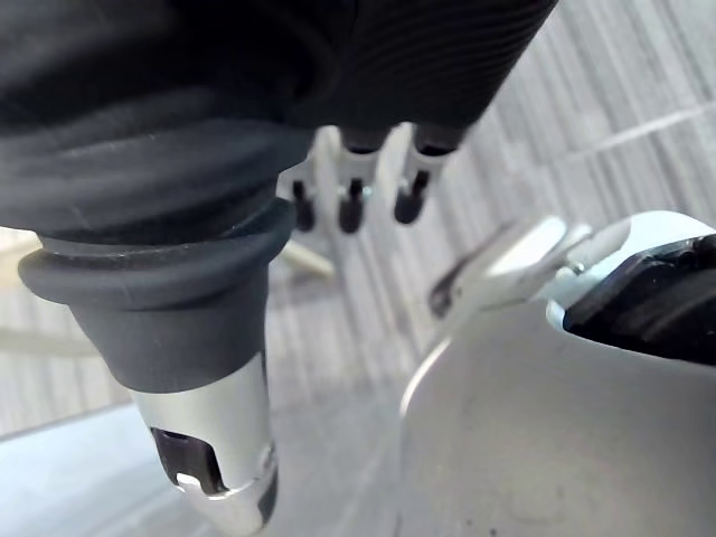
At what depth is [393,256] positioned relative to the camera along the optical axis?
65.0 cm

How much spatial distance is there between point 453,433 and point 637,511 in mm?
56

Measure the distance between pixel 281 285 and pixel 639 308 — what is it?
65.8cm

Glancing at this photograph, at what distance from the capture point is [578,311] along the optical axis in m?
0.119

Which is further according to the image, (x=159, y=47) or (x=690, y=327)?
(x=690, y=327)

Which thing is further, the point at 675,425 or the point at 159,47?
the point at 675,425

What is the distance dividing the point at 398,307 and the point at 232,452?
58.2cm

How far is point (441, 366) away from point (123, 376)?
0.130m

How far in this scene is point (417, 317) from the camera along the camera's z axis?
627 mm

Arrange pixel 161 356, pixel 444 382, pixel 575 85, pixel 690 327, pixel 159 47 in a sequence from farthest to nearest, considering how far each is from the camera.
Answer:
pixel 575 85 > pixel 444 382 > pixel 690 327 > pixel 161 356 > pixel 159 47

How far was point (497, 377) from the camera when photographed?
112 mm

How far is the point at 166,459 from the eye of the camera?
76mm

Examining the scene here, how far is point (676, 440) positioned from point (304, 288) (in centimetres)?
65.6

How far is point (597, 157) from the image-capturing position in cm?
54.8

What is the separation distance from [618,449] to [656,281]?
0.066 m

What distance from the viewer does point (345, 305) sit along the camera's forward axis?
67.4 centimetres

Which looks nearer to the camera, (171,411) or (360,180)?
(171,411)

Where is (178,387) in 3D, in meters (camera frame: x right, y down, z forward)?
(-0.031, 0.019, 0.062)

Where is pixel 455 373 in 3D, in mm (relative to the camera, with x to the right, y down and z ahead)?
(46, 39, 144)

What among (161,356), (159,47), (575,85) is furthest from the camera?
(575,85)

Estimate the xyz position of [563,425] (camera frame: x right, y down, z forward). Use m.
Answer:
(0.051, 0.034, 0.080)

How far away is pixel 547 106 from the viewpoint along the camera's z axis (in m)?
0.579

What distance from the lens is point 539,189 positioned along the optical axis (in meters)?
0.572
